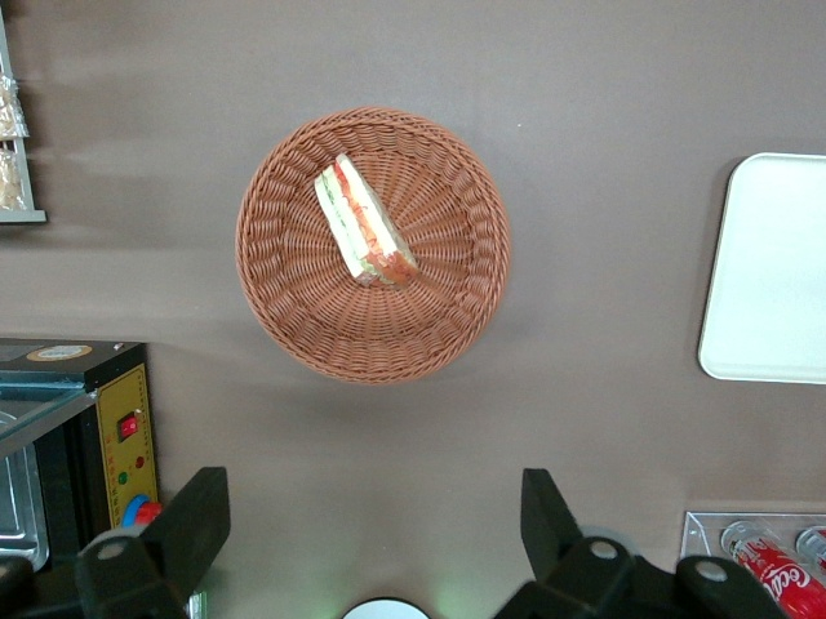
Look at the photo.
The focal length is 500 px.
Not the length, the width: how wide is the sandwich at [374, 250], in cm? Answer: About 5.5 cm
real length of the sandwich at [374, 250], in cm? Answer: About 14.7 cm
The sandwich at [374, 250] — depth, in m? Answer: About 0.460 m
